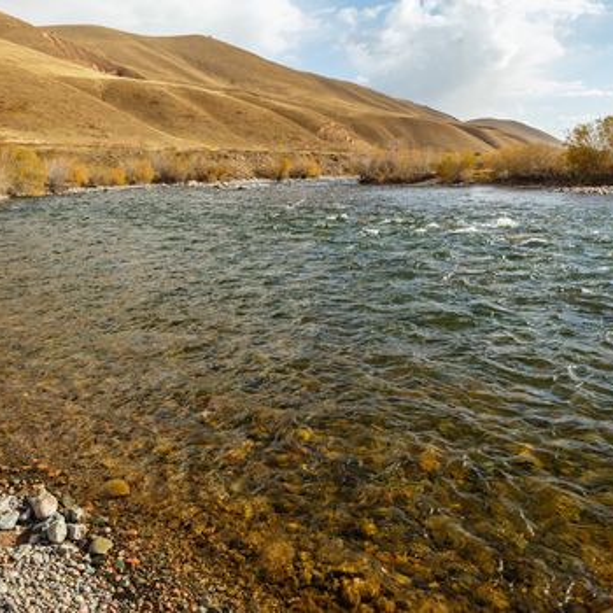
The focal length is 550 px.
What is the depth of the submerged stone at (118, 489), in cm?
701.0
